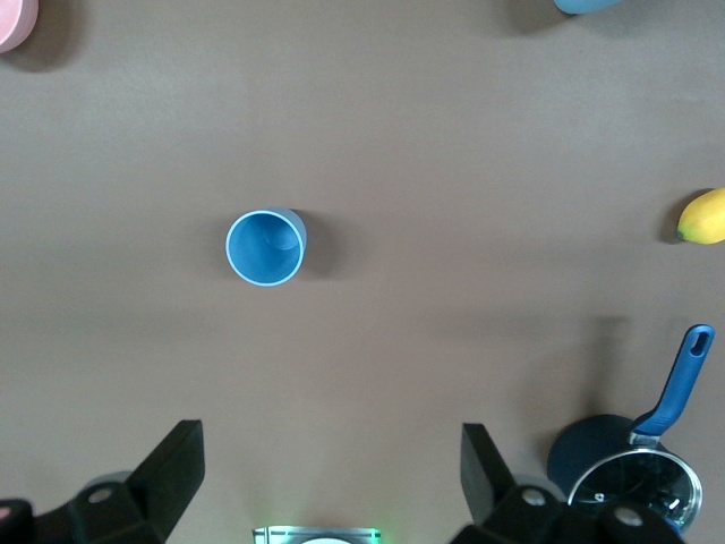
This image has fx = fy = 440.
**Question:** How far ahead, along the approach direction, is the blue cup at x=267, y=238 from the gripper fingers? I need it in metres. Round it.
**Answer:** 0.39 m or so.

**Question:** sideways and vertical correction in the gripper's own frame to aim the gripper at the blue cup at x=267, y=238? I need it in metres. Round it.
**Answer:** It's 0.11 m left and 0.06 m up.

